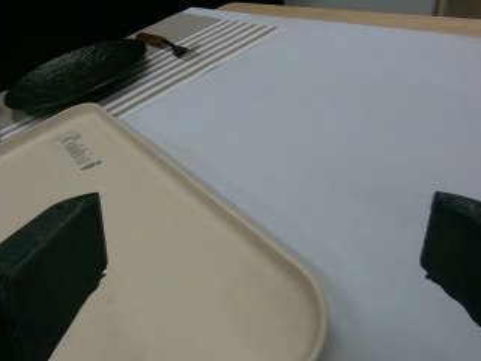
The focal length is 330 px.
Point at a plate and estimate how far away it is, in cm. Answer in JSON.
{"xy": [93, 66], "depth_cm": 49.1}
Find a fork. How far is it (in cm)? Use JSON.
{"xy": [182, 51], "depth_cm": 47.3}
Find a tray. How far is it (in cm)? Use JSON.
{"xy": [205, 295], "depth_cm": 17.7}
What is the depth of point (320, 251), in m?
0.18
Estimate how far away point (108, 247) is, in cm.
21.9
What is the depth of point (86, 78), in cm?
46.5
